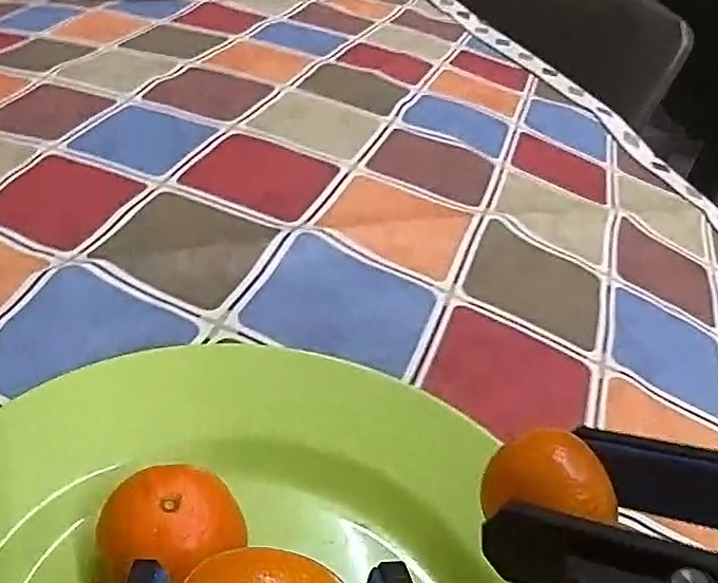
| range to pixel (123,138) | 348 mm |
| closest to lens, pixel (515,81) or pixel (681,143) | Pixel (515,81) |
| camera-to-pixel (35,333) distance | 228 mm |
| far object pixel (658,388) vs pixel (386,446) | Pixel (658,388) |
